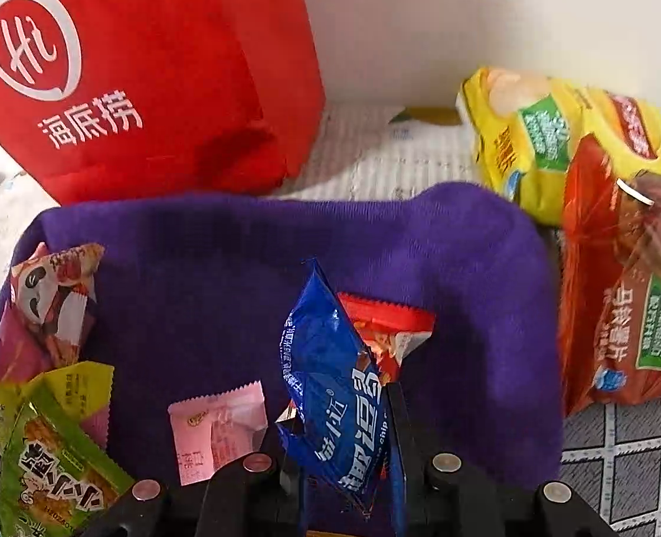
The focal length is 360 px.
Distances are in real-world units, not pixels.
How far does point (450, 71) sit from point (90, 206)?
0.273 meters

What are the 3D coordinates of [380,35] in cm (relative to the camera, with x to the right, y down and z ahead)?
(3.3, -16.8, 22.0)

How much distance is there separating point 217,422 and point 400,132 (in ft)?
0.701

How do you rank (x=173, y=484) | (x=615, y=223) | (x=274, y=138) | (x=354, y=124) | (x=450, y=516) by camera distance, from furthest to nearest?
(x=354, y=124) → (x=274, y=138) → (x=173, y=484) → (x=615, y=223) → (x=450, y=516)

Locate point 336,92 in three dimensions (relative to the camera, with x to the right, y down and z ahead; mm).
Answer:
(3, -140, 264)

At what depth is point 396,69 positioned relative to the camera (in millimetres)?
241

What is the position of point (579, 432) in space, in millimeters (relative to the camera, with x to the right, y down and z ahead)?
(112, 72, 123)

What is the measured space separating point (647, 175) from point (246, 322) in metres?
0.205

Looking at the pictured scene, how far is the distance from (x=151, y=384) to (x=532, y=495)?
0.585 ft

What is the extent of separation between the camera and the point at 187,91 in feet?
0.485

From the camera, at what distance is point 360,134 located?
0.806 feet

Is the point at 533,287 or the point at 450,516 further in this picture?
the point at 533,287

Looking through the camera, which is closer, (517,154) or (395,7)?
(517,154)

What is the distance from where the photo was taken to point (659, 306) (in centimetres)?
10.3

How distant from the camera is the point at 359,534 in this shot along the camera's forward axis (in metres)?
0.118

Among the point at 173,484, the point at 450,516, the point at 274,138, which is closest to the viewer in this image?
the point at 450,516

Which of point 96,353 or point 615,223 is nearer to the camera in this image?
point 615,223

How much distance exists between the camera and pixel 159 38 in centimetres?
12.0

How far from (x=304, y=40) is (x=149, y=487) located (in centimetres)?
24.4

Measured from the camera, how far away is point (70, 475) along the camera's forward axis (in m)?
0.114

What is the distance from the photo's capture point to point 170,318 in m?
0.185

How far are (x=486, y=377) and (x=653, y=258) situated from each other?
0.087m

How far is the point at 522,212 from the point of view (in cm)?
14.1
